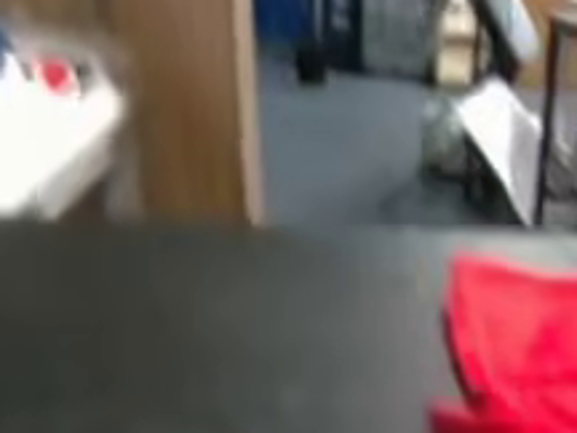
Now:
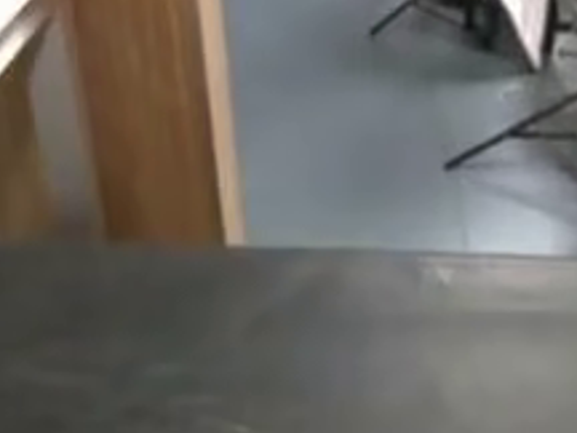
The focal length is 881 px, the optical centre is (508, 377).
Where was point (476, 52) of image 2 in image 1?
[475, 217]
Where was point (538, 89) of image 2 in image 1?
hidden
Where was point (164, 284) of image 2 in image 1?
[226, 233]
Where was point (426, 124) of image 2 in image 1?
hidden
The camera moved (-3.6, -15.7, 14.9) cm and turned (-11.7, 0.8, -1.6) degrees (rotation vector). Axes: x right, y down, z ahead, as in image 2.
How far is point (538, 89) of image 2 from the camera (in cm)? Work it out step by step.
In image 1: hidden, so can't triangulate
Estimated depth ~ 276.4 cm
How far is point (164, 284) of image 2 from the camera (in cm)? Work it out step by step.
In image 1: (226, 233)
Lens distortion: small
With the camera's turn undone = (226, 233) rotated by (11.7, -0.8, 1.6) degrees = (202, 29)
Disparity in y = 29 - 284 = -255 px
Pixels from centre = 29 - 377 = -348 px
Depth = (focal length * move down - pixels from centre * move ahead) / disparity = (881 * (-15.7) - (-348) * 14.9) / (-255) = (-13831.7 - (-5185.2)) / (-255) = -8646.5 / (-255) = 33.9 cm
